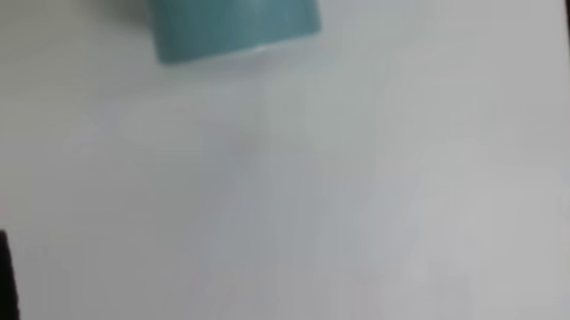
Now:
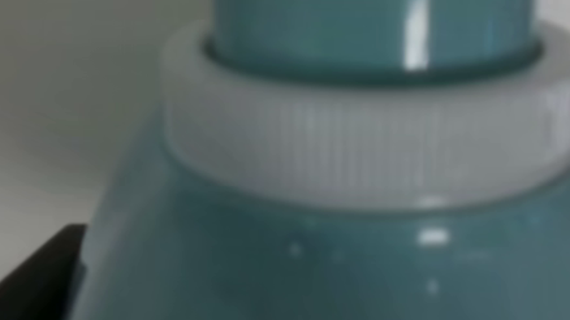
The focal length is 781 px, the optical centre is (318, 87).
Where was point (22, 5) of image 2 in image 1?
out of view
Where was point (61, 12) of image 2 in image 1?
out of view
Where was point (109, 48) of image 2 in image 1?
out of view
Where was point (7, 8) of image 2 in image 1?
out of view
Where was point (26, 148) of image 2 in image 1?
out of view
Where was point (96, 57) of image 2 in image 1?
out of view
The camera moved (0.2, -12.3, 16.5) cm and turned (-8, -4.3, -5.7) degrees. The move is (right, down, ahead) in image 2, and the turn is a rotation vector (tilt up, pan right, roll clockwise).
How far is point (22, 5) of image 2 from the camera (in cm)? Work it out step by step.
In image 1: out of view, so can't triangulate
Depth ≈ 15.3 cm
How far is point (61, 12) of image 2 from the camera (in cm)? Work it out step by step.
In image 1: out of view, so can't triangulate
Depth ≈ 15.3 cm
